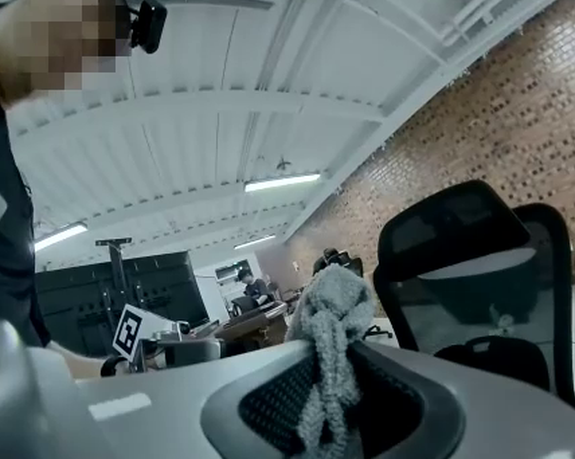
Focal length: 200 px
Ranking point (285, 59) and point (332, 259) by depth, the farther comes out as point (332, 259).
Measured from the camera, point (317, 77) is 6 ft away.
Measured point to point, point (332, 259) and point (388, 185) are 5 ft apart.
